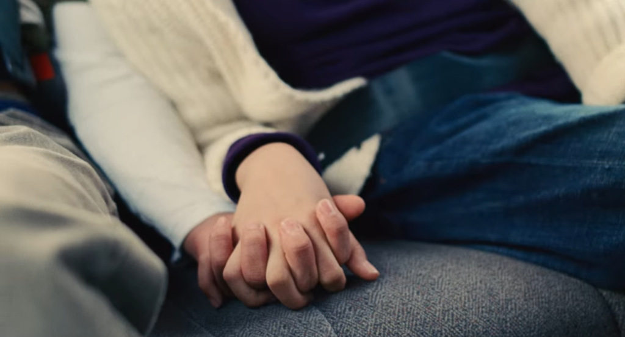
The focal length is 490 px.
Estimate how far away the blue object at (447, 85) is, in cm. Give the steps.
Endpoints: (308, 141), (546, 45)
Actual size ≈ 30.7 cm
Size in pixels = sqrt((546 - 308)^2 + (141 - 45)^2) = 257 px
Distance = focal length * actual size / size in pixels = 490 * 30.7 / 257 = 58.5 cm
